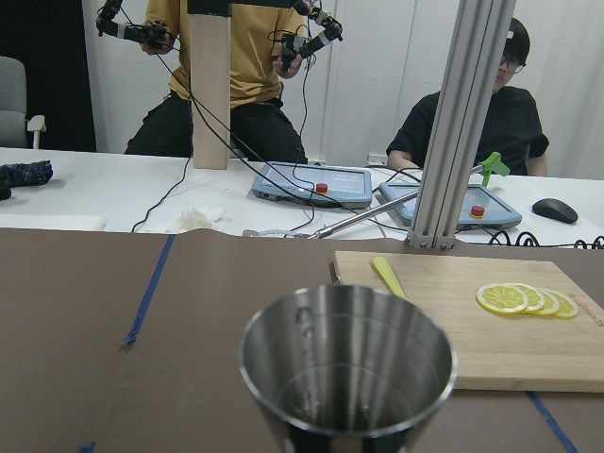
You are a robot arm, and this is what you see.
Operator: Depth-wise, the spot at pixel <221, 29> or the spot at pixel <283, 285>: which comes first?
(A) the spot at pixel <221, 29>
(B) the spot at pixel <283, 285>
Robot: (B) the spot at pixel <283, 285>
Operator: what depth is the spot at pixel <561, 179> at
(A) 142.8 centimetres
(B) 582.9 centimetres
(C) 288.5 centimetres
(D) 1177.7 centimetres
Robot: (A) 142.8 centimetres
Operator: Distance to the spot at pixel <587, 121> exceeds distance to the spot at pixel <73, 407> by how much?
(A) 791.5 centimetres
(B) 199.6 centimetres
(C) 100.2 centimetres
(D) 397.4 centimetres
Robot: (B) 199.6 centimetres
